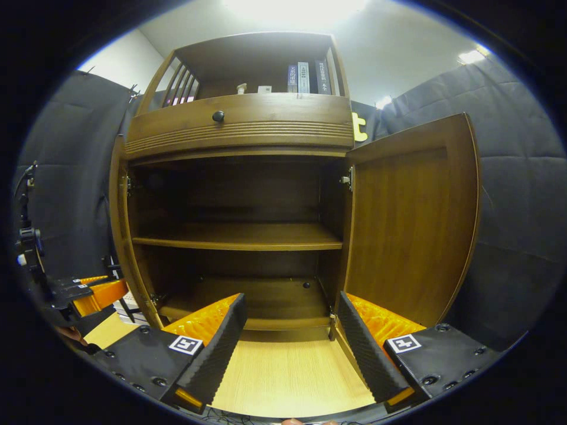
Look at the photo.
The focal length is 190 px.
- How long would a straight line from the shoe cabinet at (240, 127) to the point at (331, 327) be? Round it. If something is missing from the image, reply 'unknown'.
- 0.67 m
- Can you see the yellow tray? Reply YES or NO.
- NO
